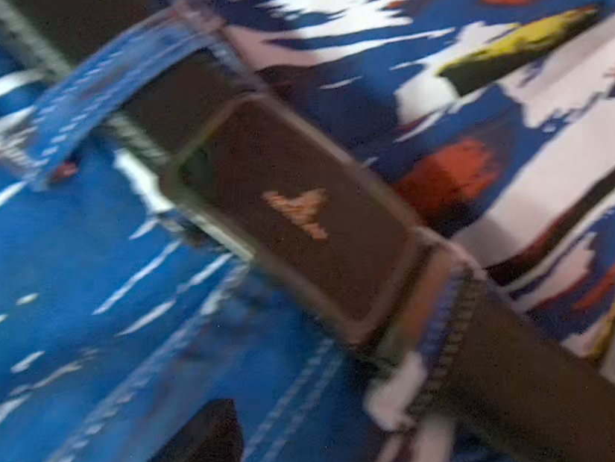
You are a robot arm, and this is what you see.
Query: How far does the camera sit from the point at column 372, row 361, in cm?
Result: approximately 16.2 centimeters
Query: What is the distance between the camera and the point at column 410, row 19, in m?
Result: approximately 0.225 meters
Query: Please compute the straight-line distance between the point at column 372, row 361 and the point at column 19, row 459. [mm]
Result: approximately 91 millimeters
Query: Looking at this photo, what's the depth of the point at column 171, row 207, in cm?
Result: approximately 16.0 centimeters
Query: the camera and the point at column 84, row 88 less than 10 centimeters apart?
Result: no
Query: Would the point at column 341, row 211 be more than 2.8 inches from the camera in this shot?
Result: yes
